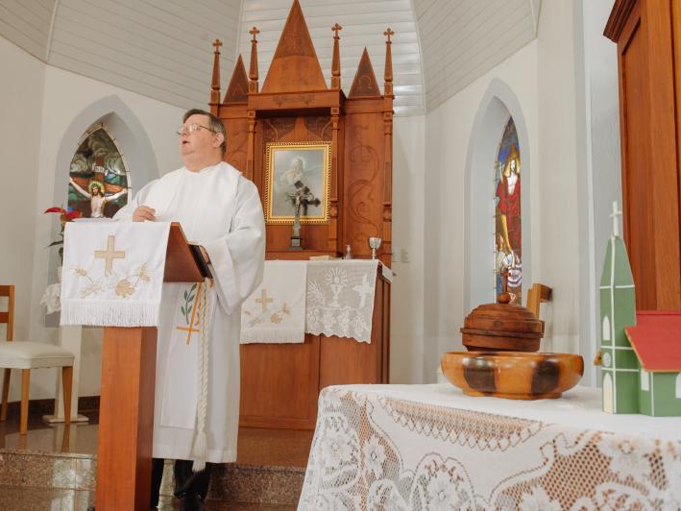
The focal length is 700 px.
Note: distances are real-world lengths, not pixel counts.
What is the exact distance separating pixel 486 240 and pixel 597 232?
3.02 metres

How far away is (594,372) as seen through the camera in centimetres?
377

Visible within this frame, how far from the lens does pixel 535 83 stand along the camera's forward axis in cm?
577

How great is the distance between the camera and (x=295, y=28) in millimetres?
6898

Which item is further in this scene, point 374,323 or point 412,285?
point 412,285

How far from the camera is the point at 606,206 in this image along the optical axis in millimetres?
3845

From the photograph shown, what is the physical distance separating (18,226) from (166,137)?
6.15 ft

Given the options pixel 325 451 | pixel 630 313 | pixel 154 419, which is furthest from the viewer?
pixel 154 419

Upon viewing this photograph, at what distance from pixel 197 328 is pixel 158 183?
32.0 inches

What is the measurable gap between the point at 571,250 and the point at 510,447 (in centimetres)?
363

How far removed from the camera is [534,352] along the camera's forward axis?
1439 mm

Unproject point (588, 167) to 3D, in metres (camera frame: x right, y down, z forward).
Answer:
(1.42, -0.50, 4.01)

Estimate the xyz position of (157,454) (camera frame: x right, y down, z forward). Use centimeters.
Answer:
(-80, 87, 303)

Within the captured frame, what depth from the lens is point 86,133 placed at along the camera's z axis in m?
7.17

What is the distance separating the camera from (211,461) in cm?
314

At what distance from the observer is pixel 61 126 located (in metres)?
6.71

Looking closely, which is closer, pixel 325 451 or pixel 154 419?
pixel 325 451

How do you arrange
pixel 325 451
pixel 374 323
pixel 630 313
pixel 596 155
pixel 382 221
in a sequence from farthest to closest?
pixel 382 221, pixel 374 323, pixel 596 155, pixel 325 451, pixel 630 313

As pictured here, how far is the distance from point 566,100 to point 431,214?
3015 millimetres

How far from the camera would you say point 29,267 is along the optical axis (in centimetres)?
634

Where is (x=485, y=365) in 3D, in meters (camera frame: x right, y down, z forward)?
(0.26, 0.20, 1.26)

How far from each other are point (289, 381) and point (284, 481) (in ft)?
5.34

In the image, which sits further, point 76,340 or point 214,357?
point 76,340
